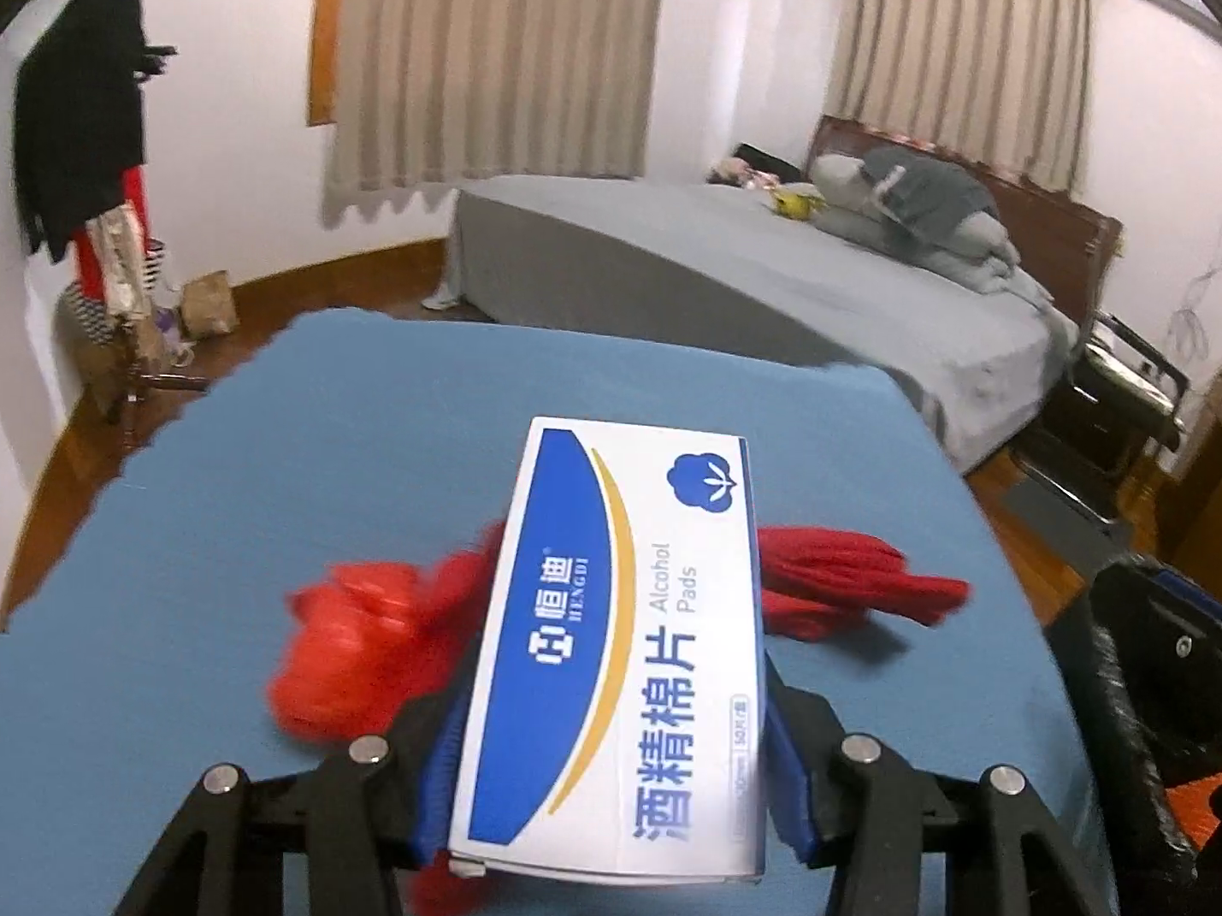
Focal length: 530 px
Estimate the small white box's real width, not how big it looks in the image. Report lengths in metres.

0.053m or so.

